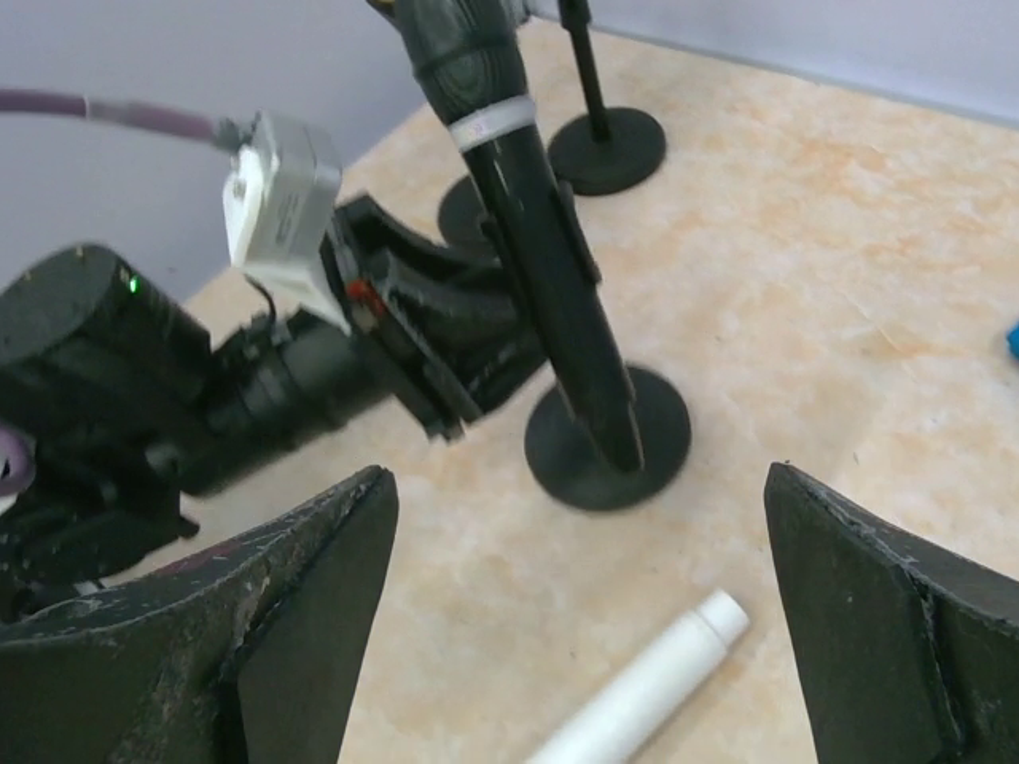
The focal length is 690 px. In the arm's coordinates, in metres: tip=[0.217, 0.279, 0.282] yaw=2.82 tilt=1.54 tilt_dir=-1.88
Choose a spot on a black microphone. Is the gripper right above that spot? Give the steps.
Black microphone: pixel (460, 40)
Going straight down, the gripper lands at: (684, 739)
Gap right in the image ≈ -0.046 m
Gap up in the image ≈ 0.186 m
Image right, in the arm's axes = (cos(yaw), sin(yaw)) = (cos(2.82), sin(2.82)) = (-0.949, 0.316)
Image up, in the arm's axes = (-sin(yaw), cos(yaw)) = (-0.316, -0.949)
Move = gap right × image right + gap up × image up = -0.046 × (-0.949, 0.316) + 0.186 × (-0.316, -0.949) = (-0.015, -0.191) m
Target = tip + move = (0.217, 0.279) + (-0.015, -0.191) = (0.202, 0.088) m
Distance to move = √((-0.015)² + (-0.191)²) = 0.192 m
Lined up (within 0.02 m)? 0.192 ≥ 0.02, so no
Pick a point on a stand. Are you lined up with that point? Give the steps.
Stand: pixel (572, 473)
Going straight down, the gripper lands at: (684, 739)
Gap right in the image ≈ -0.058 m
Gap up in the image ≈ 0.151 m
Image right, in the arm's axes = (cos(yaw), sin(yaw)) = (cos(2.82), sin(2.82)) = (-0.949, 0.316)
Image up, in the arm's axes = (-sin(yaw), cos(yaw)) = (-0.316, -0.949)
Move = gap right × image right + gap up × image up = -0.058 × (-0.949, 0.316) + 0.151 × (-0.316, -0.949) = (0.007, -0.162) m
Target = tip + move = (0.217, 0.279) + (0.007, -0.162) = (0.224, 0.117) m
Distance to move = √(0.007² + (-0.162)²) = 0.162 m
Lined up (within 0.02 m)? 0.162 ≥ 0.02, so no
